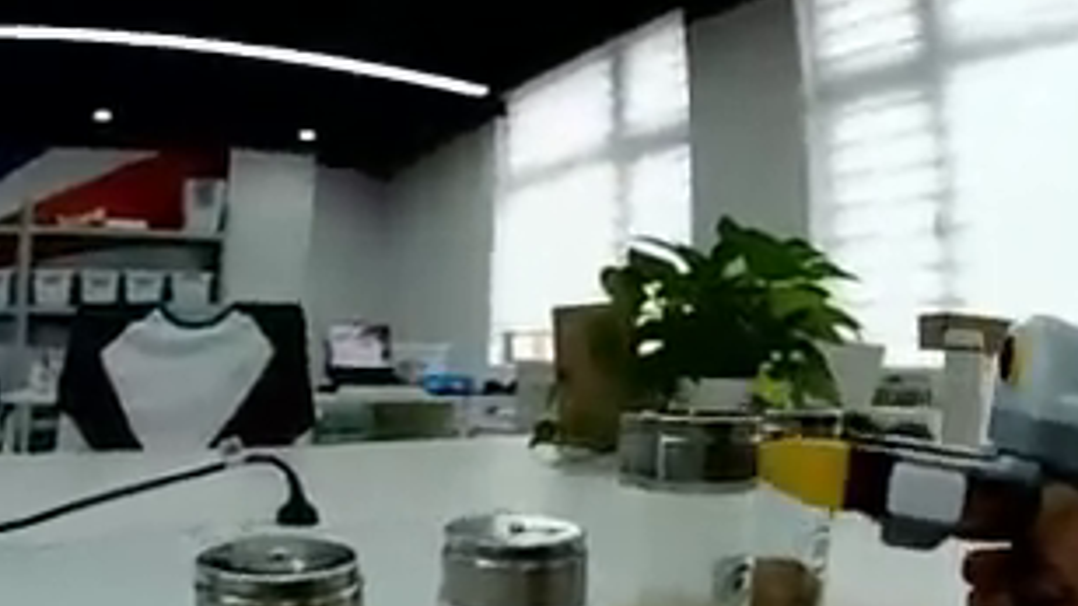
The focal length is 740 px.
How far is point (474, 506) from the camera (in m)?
0.729
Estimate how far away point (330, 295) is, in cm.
528.8
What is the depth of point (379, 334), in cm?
350.2
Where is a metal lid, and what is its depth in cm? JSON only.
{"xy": [509, 562], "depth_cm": 20.9}
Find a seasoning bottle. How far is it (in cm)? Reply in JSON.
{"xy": [687, 464], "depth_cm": 24.5}
